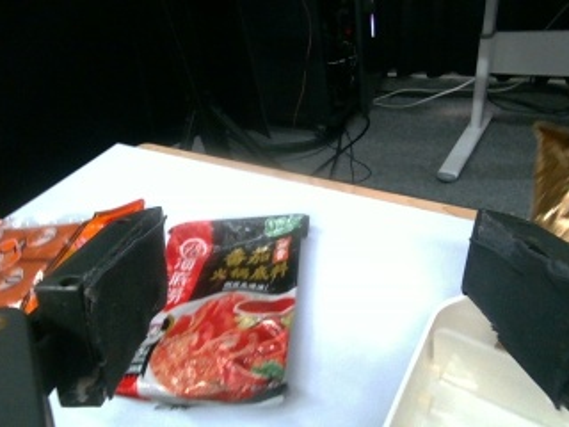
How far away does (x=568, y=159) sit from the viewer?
7.02 inches

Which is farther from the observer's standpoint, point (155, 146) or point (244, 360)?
point (155, 146)

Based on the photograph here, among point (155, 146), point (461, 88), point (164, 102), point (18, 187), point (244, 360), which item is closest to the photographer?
point (244, 360)

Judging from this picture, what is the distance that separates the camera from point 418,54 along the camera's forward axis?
2.03m

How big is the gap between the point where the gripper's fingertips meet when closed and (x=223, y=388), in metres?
0.20

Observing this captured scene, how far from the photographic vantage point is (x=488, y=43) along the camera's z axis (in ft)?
4.53

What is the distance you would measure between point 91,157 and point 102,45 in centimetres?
38.7

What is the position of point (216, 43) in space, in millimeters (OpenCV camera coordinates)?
(-258, -640, 1446)

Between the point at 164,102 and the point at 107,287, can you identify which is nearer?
the point at 107,287

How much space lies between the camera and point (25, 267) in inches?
17.00

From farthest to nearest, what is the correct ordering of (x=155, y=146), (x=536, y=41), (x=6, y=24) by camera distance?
(x=536, y=41) → (x=6, y=24) → (x=155, y=146)

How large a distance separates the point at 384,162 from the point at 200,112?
791 mm

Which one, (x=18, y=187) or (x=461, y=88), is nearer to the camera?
(x=18, y=187)

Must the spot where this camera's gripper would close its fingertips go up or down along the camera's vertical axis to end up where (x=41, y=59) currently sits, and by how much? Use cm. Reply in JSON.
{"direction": "up", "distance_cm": 47.4}

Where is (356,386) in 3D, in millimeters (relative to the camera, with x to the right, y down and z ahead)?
(52, 126, 282)

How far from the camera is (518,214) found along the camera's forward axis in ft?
4.04

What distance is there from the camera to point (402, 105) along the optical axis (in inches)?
75.55

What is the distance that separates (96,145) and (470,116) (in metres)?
1.55

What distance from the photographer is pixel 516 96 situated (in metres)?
1.77

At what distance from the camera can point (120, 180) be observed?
1.905 feet

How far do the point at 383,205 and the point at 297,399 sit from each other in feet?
0.75

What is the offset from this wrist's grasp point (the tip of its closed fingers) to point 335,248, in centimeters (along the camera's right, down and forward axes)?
(4.5, 2.9, 28.0)

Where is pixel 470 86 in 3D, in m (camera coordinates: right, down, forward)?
(0.912, -0.625, 1.906)

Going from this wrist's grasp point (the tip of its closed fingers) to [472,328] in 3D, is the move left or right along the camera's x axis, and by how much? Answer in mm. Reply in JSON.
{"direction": "right", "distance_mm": 117}

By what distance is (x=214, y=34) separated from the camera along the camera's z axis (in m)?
1.42

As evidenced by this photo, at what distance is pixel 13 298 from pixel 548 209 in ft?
1.54
